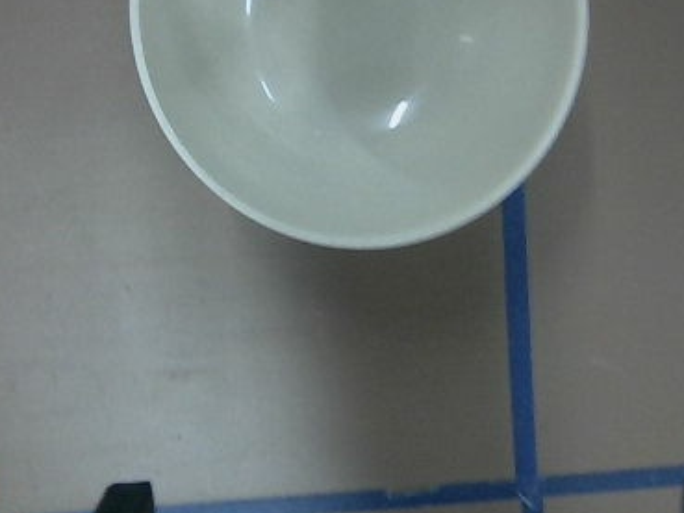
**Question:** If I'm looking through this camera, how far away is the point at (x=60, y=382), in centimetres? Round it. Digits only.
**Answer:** 37

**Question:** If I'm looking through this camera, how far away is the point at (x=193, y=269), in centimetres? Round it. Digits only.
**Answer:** 37

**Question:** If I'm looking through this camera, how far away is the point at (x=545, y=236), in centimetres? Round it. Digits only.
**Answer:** 37

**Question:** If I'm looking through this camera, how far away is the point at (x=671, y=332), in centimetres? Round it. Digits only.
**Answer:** 38

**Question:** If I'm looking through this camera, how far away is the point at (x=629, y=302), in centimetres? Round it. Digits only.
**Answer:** 38

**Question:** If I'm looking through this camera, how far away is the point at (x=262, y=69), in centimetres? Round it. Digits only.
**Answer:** 35

